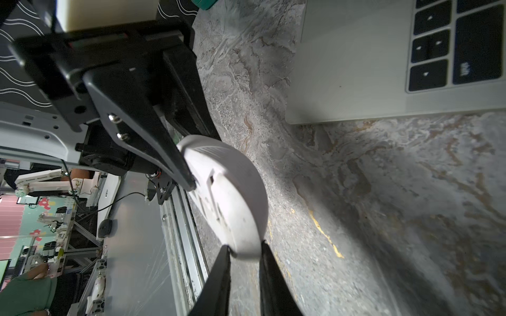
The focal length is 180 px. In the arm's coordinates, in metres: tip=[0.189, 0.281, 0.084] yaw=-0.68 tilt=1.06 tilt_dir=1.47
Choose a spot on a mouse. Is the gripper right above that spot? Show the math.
Mouse: at (227, 196)
Spot straight below the gripper: (246, 255)
Offset right in the image ≈ 0.004 m
Offset up in the image ≈ 0.027 m
Image right, in the arm's axes = (cos(yaw), sin(yaw)) = (cos(-0.68), sin(-0.68)) = (0.778, -0.629)
Image up, in the arm's axes = (-sin(yaw), cos(yaw)) = (0.629, 0.778)
Move = offset right × image right + offset up × image up = 0.004 × (0.778, -0.629) + 0.027 × (0.629, 0.778) = (0.020, 0.018) m
Target = tip + move = (0.189, 0.281) + (0.020, 0.018) = (0.209, 0.299) m
Length of the move = √(0.020² + 0.018²) = 0.027 m
Lined up (within 0.02 m)? 0.027 ≥ 0.02, so no
